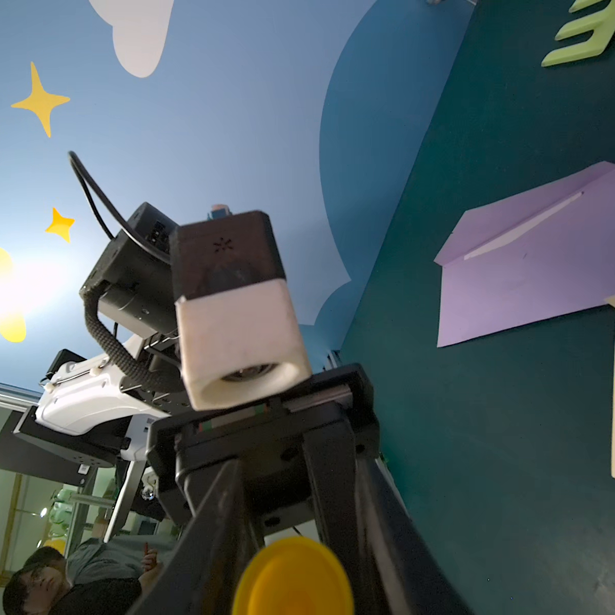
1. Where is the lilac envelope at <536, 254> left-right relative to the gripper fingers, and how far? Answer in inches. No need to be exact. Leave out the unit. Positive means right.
9
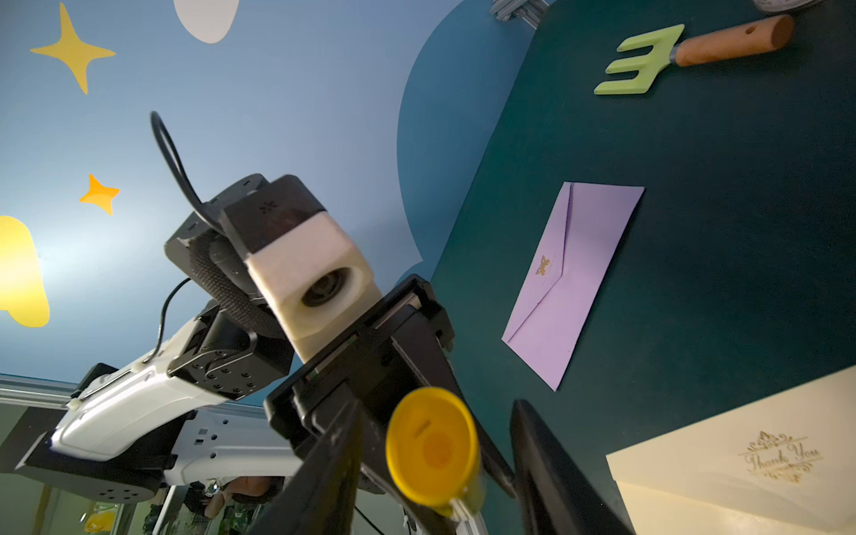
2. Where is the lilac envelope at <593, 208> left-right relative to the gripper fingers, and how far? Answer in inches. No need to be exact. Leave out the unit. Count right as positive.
7
